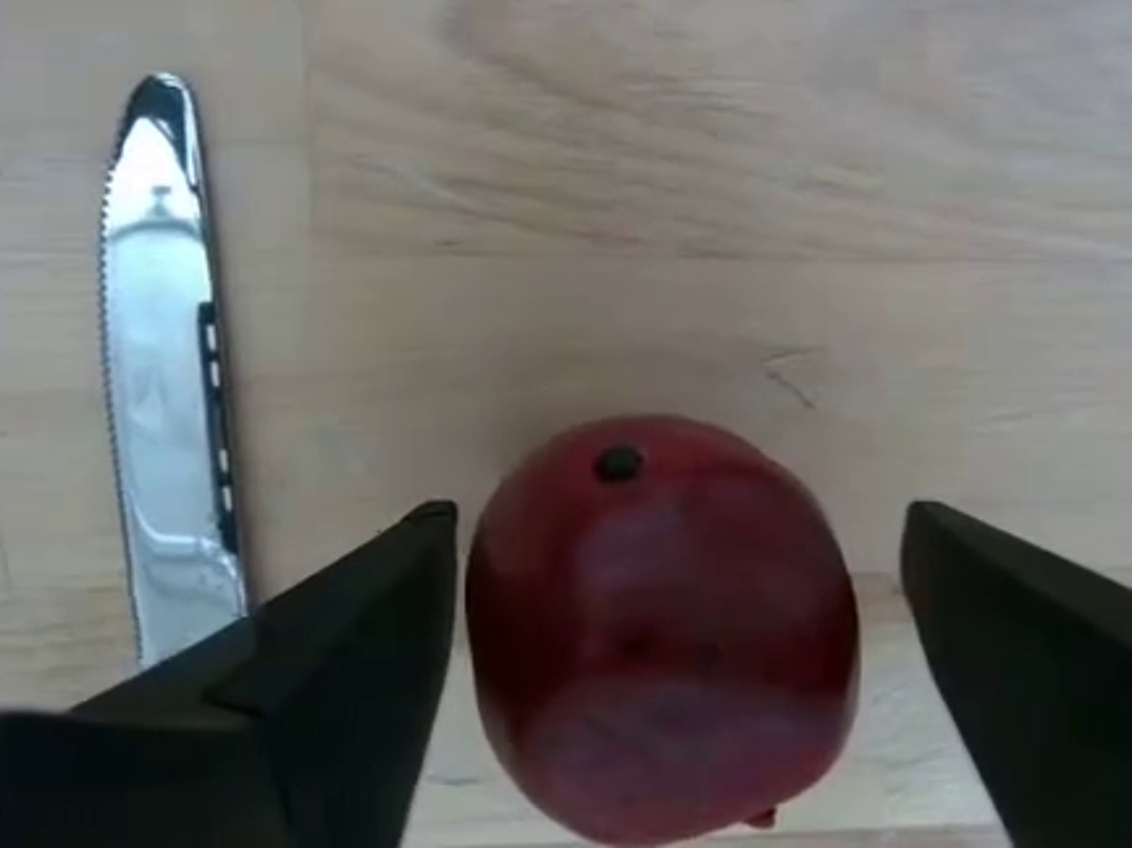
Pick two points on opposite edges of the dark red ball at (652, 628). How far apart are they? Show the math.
Real span ≈ 4.3 cm
Endpoints: (470, 651), (853, 603)
Span in pixels = √((853 - 470)² + (651 - 603)²) = 386 px
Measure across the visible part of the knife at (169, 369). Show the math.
Real span ≈ 1.7 cm
Endpoints: (107, 375), (224, 364)
Span in pixels = √((224 - 107)² + (375 - 364)²) = 118 px
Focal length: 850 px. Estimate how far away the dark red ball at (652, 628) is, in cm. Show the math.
Depth = focal length × real span / span in pixels = 850 × 4.3 / 386 = 9.5 cm
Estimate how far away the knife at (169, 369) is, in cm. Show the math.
Depth = focal length × real span / span in pixels = 850 × 1.7 / 118 = 12.2 cm
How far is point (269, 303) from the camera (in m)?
0.115
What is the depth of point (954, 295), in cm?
11.8
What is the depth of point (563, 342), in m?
0.118
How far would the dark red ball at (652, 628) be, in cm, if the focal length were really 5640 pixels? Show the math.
Depth = focal length × real span / span in pixels = 5640 × 4.3 / 386 = 62.8 cm
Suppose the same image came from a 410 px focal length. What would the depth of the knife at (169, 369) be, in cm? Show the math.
Depth = focal length × real span / span in pixels = 410 × 1.7 / 118 = 5.9 cm
